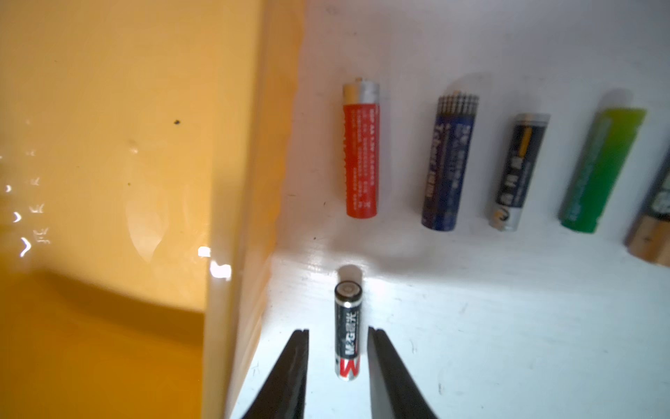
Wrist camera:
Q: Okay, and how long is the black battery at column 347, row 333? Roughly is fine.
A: Looks like 5 cm.
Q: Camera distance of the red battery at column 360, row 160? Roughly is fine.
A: 9 cm from the camera.
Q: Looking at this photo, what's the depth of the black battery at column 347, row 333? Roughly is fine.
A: Depth: 11 cm.
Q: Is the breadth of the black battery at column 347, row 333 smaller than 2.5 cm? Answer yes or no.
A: Yes.
